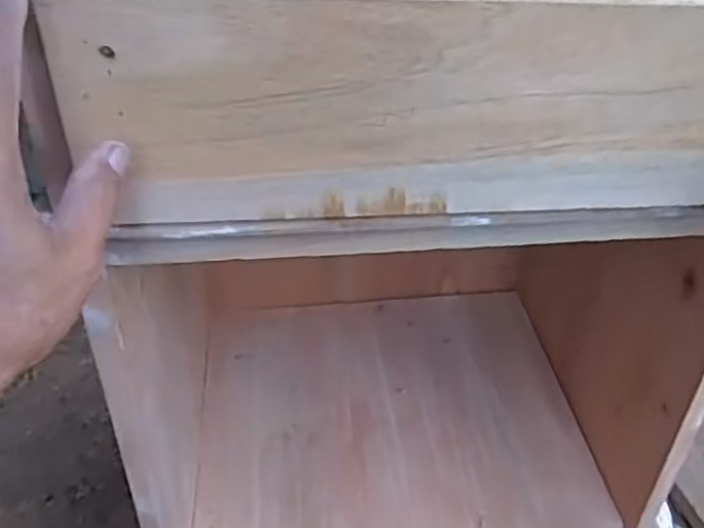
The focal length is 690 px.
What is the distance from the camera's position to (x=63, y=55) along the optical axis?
0.310 metres

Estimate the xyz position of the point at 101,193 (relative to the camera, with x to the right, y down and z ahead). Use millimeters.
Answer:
(-104, -30, 298)

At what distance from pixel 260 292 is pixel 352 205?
542 mm

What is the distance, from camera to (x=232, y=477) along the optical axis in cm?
72.3

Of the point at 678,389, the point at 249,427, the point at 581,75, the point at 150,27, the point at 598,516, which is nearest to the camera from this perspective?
the point at 150,27

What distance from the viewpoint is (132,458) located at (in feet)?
1.627

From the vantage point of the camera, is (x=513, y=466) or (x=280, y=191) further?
(x=513, y=466)

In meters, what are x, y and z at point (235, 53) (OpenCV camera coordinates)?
(-0.052, -0.096, 0.318)

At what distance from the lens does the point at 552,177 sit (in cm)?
37.5

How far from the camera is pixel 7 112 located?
262mm

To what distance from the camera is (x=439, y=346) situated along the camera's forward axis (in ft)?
2.835

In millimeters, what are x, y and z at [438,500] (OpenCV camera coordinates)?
(89, 241, 705)

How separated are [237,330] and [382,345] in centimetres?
18.3

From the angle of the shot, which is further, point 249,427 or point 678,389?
point 249,427

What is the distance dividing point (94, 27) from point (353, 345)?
24.53 inches

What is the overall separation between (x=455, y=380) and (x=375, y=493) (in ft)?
0.594

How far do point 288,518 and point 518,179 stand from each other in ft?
1.489

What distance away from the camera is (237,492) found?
70.9cm

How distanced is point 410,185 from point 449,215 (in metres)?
0.031

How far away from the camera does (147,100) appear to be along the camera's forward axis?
12.82 inches

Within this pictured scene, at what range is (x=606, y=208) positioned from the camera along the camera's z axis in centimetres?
39.3

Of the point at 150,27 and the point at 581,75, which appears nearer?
the point at 150,27

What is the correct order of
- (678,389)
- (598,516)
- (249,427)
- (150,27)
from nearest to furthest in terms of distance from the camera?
1. (150,27)
2. (678,389)
3. (598,516)
4. (249,427)
